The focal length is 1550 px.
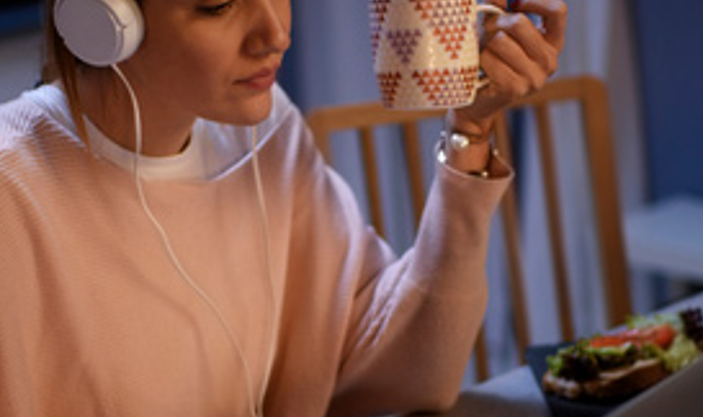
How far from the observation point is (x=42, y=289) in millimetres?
1316

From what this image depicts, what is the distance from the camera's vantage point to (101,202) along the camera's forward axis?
1.36 metres

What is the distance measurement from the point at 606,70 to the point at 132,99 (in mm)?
1991

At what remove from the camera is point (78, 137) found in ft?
4.47

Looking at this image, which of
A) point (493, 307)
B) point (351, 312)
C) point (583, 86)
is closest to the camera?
point (351, 312)

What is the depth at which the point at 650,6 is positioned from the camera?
3.21m

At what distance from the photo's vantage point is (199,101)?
1.33 meters

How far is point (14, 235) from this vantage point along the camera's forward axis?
1287 millimetres

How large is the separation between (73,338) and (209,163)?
23 centimetres

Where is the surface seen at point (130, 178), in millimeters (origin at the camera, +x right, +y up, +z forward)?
(-198, 26, 1381)

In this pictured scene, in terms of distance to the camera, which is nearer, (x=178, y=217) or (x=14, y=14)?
(x=178, y=217)

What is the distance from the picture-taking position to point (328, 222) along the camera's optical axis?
1.55m

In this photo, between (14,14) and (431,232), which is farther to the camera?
(14,14)

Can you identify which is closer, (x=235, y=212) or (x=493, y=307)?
(x=235, y=212)

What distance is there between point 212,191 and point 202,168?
25mm

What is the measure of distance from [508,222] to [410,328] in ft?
1.27

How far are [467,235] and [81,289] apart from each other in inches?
14.4

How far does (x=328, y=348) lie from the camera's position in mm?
1525

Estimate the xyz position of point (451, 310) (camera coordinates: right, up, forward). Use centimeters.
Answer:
(10, -10, 147)

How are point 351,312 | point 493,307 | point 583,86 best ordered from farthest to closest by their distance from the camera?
point 493,307, point 583,86, point 351,312

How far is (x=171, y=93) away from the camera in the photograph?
1333 millimetres

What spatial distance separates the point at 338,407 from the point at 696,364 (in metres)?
0.67

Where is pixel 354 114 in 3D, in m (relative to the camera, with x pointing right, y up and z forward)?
(0.00, 0.11, 1.78)
